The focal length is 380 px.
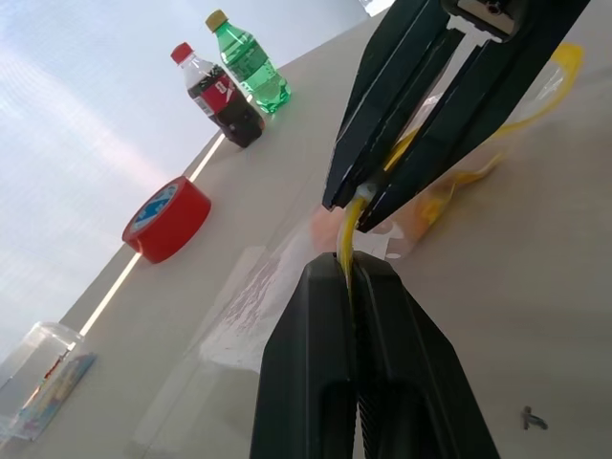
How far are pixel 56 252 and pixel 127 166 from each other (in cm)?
22.2

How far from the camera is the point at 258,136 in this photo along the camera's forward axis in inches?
21.88

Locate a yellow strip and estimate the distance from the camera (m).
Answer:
[348,232], 0.084 m

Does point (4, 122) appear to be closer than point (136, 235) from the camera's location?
No

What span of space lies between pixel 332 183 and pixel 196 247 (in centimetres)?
35.0

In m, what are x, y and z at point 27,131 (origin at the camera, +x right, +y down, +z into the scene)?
(-0.512, -0.187, 0.683)

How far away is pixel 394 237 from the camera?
0.713 ft

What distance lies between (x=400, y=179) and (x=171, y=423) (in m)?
0.224

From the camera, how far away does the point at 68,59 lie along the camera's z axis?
72.4 cm

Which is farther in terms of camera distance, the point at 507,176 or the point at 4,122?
the point at 4,122

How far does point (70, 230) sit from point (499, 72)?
32.19 inches

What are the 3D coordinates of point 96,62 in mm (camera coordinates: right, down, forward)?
(-427, -347, 756)

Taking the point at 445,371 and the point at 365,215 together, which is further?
the point at 365,215

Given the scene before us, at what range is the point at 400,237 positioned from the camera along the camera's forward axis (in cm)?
21.5

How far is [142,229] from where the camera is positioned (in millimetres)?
437

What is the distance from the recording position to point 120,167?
79.4 centimetres

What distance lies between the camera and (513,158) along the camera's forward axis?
21.2cm

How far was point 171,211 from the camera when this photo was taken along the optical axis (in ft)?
1.446
